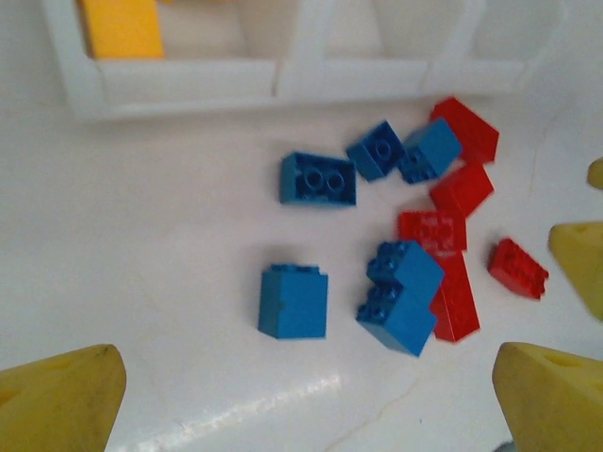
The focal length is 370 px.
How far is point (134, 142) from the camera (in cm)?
21.0
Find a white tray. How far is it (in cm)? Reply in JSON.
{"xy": [189, 84], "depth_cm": 18.9}
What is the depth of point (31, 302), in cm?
18.1
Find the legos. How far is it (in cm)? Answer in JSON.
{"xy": [293, 301], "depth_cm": 21.2}
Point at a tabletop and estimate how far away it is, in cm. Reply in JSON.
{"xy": [142, 236], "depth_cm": 20.8}
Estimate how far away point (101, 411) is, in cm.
8.5
